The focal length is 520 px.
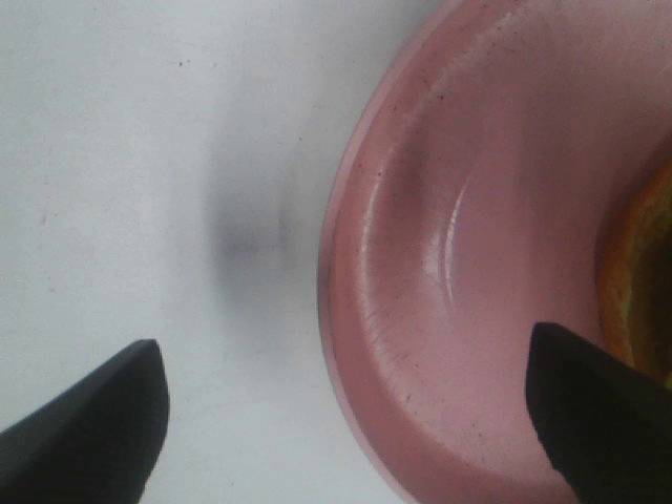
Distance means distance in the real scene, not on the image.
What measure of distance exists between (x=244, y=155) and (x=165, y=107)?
0.027 meters

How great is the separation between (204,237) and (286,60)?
0.061m

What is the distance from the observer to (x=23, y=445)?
7.1 cm

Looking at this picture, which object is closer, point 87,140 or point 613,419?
point 613,419

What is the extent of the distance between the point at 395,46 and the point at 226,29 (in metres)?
0.051

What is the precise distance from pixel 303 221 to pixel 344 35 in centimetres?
5.8

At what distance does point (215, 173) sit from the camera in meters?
0.163

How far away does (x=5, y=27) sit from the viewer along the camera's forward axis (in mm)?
147

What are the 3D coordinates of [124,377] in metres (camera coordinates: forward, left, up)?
(0.104, 0.042, -0.028)

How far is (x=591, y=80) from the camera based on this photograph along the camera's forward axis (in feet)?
0.529

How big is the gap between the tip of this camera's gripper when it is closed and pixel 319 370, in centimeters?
6.5

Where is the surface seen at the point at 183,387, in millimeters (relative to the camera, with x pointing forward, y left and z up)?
(178, 52, -52)

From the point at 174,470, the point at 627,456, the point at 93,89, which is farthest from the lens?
the point at 174,470

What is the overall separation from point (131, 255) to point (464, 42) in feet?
0.397

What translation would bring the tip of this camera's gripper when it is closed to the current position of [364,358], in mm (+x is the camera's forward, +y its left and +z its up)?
(53, -9, -10)

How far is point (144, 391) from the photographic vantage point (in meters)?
0.117

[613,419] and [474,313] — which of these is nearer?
[613,419]

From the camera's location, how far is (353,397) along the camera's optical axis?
0.575 ft

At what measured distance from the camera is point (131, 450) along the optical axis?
0.111 meters

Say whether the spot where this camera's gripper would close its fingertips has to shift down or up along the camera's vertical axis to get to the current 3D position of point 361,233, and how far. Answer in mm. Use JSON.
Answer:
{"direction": "up", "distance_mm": 31}

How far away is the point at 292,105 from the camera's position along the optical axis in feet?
0.528

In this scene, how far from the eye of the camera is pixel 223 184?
164 mm

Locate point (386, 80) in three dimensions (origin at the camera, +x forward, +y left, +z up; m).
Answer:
(0.161, -0.015, 0.047)

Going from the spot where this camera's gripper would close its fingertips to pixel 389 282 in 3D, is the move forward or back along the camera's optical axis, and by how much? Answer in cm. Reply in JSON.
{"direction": "forward", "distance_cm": 5.0}

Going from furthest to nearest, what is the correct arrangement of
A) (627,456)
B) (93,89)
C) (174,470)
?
(174,470), (93,89), (627,456)
